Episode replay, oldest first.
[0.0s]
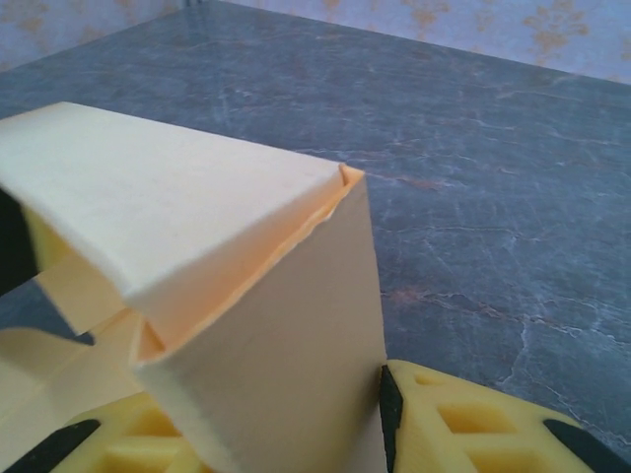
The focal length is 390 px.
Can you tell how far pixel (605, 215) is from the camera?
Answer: 247 mm
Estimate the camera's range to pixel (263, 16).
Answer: 563 mm
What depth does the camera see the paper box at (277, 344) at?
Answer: 61 mm
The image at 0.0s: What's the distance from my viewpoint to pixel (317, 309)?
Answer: 68 mm
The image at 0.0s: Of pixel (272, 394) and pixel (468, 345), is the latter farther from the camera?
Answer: yes
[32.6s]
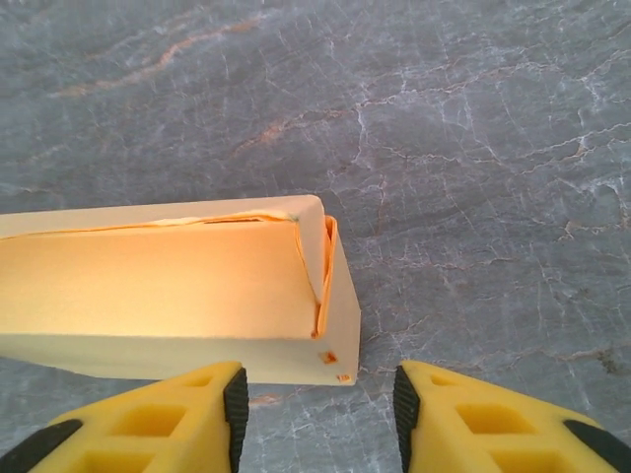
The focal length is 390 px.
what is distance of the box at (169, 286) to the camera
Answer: 115 mm
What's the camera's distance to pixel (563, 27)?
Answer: 260 mm
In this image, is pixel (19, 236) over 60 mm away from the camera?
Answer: yes
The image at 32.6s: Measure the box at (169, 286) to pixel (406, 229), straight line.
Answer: 153 mm
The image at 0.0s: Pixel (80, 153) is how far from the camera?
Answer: 94 mm
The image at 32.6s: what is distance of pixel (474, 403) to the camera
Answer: 69 mm
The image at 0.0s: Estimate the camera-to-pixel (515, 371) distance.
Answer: 179 mm
